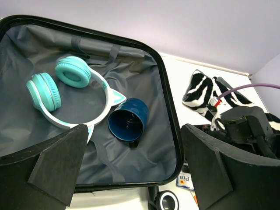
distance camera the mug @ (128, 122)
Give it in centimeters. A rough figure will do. 48 cm
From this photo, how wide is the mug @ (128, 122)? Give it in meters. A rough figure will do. 0.09 m
